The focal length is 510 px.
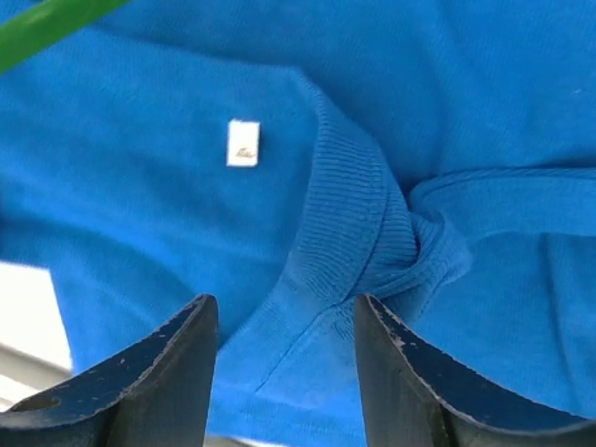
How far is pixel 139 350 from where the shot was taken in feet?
0.324

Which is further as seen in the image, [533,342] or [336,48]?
[533,342]

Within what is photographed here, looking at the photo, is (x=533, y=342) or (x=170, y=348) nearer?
(x=170, y=348)

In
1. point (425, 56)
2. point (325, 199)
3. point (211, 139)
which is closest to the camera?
point (325, 199)

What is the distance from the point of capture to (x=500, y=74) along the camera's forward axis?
17.1 centimetres

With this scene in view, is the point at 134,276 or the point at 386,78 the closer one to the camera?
the point at 386,78

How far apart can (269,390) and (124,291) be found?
0.078 meters

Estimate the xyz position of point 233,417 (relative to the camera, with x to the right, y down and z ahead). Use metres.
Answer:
(-0.032, 0.096, 0.248)

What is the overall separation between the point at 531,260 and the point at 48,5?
0.628 ft

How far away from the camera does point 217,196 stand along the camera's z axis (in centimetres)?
20.0

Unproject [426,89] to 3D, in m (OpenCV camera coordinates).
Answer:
(0.045, -0.047, 0.178)

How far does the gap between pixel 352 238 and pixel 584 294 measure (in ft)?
0.356

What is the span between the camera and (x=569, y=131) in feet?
0.565

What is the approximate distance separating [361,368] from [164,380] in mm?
63

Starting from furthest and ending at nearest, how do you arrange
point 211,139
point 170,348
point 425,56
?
point 211,139 → point 425,56 → point 170,348

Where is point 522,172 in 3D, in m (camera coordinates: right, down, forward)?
(0.079, -0.018, 0.180)

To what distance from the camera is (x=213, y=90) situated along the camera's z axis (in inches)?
7.41

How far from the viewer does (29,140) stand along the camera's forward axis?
7.81 inches

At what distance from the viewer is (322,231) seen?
15.2cm

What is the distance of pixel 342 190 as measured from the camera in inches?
5.95

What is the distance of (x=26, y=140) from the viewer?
0.198 meters

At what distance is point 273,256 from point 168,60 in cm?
8.3

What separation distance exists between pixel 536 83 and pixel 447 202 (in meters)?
0.049
